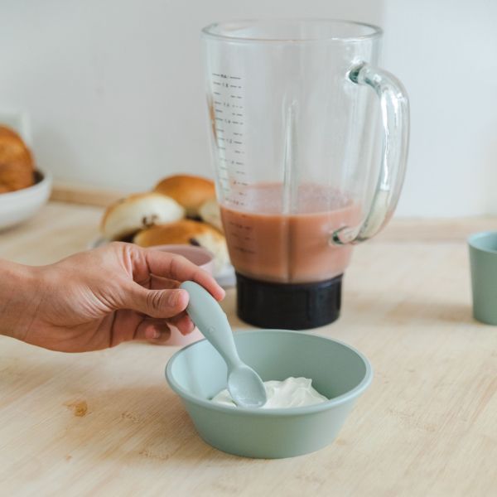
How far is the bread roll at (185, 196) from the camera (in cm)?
114.5
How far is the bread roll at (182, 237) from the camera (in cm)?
104.7
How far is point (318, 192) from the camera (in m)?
0.897
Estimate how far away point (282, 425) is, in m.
0.718
